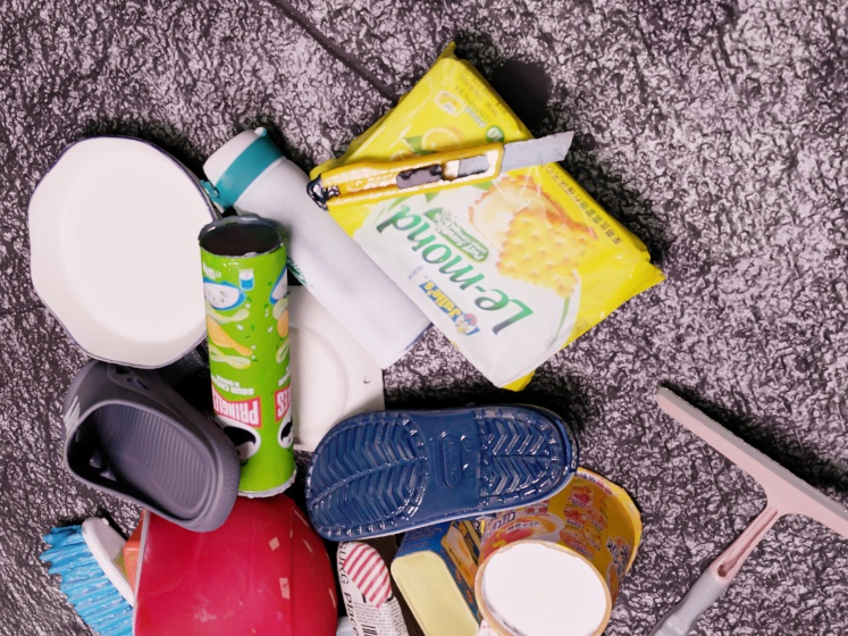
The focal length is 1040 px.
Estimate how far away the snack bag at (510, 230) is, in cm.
80.0
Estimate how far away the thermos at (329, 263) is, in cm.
85.7
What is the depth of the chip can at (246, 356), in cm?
86.5
